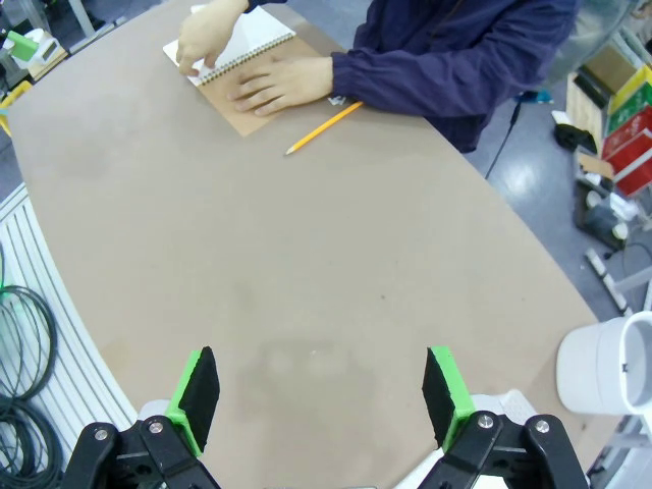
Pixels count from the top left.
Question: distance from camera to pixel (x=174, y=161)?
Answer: 50.1 centimeters

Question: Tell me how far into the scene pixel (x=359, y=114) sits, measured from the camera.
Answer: 55.3 centimeters

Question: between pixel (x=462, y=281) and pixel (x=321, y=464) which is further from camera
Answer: pixel (x=462, y=281)

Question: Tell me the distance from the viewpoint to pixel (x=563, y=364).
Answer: 43.5 centimeters

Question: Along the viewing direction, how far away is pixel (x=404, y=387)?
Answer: 43.4 centimeters

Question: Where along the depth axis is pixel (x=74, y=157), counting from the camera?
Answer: 49.1 centimeters

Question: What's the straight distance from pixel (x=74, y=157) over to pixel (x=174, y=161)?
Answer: 18.9 centimeters

